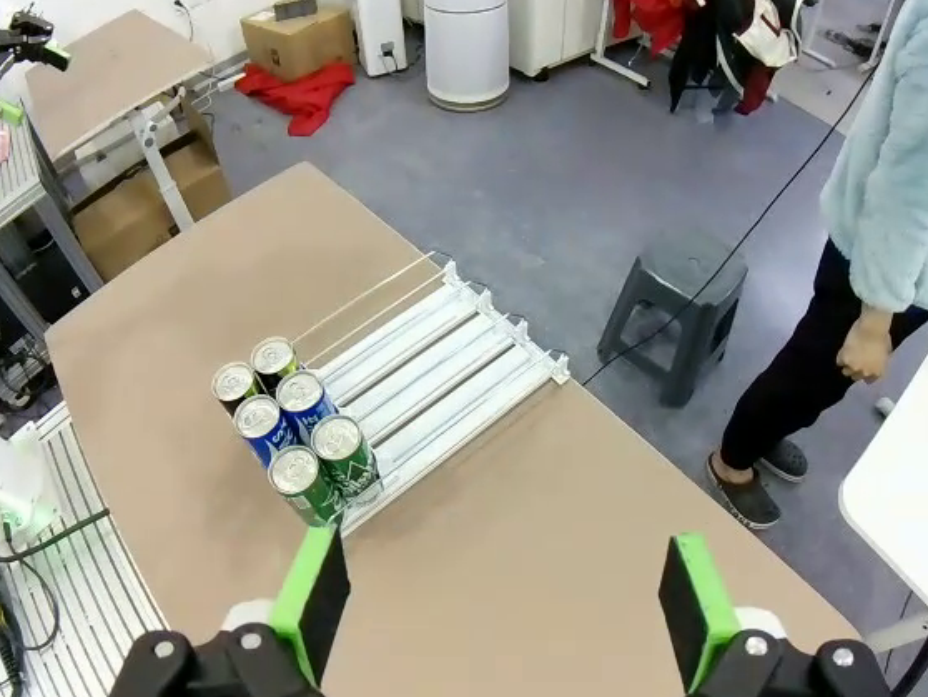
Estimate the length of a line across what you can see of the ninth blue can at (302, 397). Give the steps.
Real size ≈ 5.8 cm
Endpoints: (290, 376), (317, 422)
Apparent size = √((317 - 290)² + (422 - 376)²) = 53 px
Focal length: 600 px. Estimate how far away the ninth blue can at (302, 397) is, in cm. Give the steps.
Depth = focal length · real size / apparent size = 600 · 5.8 / 53 = 65.7 cm
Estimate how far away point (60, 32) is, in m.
2.100
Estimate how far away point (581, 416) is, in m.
0.753
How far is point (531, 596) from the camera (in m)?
0.629
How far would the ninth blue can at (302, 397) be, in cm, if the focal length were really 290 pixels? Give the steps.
Depth = focal length · real size / apparent size = 290 · 5.8 / 53 = 31.7 cm
